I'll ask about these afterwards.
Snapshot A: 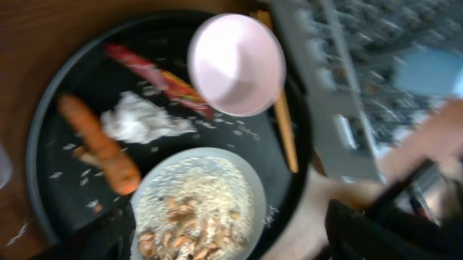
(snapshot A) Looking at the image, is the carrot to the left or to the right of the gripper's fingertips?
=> left
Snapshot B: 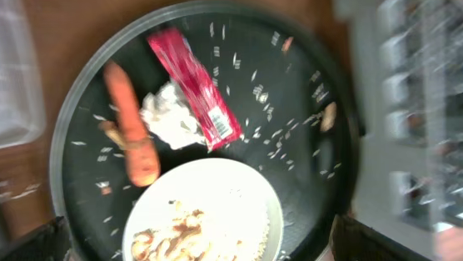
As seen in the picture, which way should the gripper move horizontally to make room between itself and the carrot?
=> right
